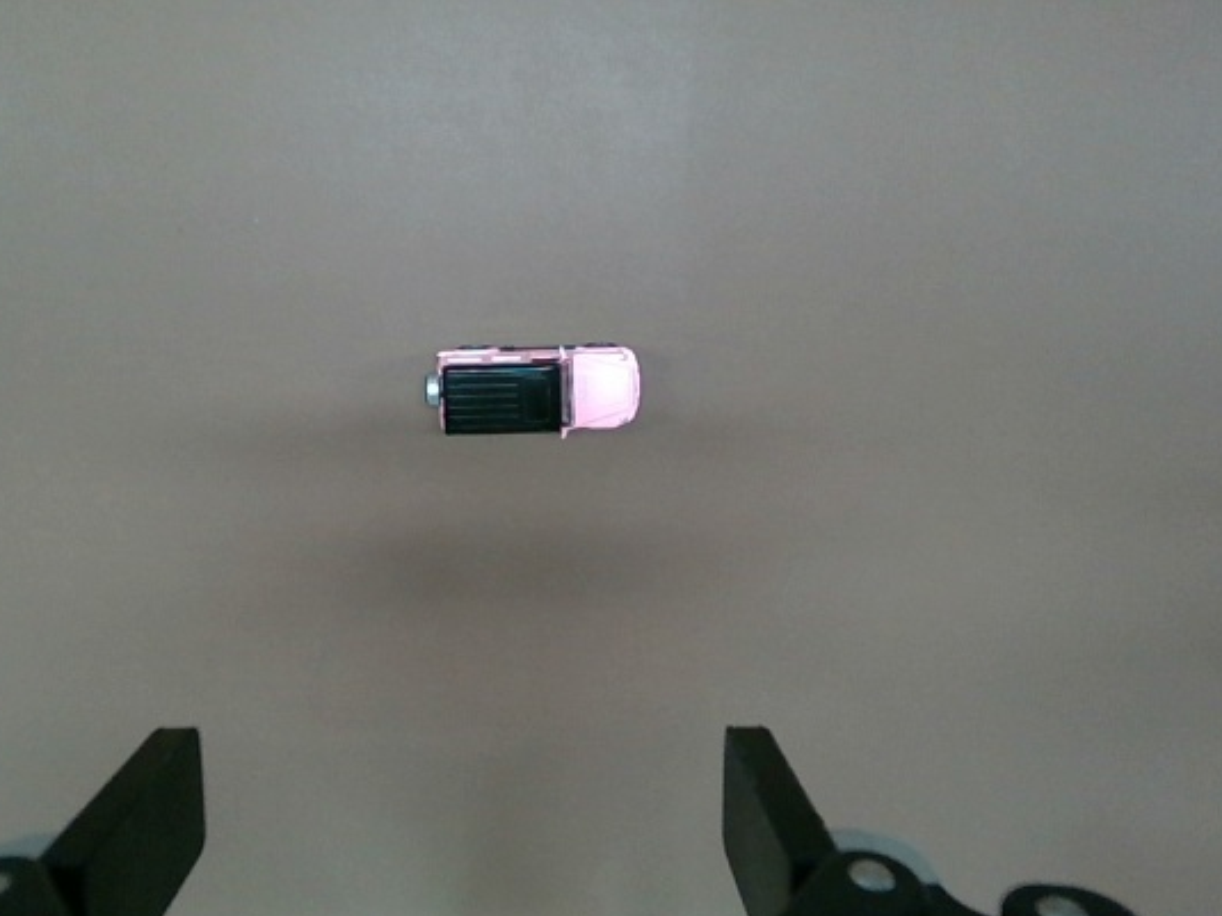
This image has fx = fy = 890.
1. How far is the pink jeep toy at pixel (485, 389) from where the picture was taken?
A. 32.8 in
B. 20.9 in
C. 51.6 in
B
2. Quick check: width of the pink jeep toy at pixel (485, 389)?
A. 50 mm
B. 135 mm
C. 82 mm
A
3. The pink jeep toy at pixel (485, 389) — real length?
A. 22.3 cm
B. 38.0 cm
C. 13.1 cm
C
